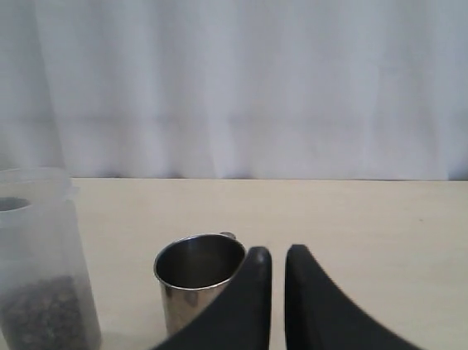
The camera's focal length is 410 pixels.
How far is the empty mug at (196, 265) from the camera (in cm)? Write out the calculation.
True size ~ 8.6 cm
Opposite edges: (162, 299), (230, 234)
Size in pixels = sqrt((230 - 162)**2 + (299 - 234)**2) = 94 px
Distance from the camera = focal length * true size / size in pixels = 410 * 8.6 / 94 = 37.5 cm
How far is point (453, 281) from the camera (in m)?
0.49
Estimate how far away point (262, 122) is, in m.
0.72
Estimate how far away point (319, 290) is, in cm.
8.9
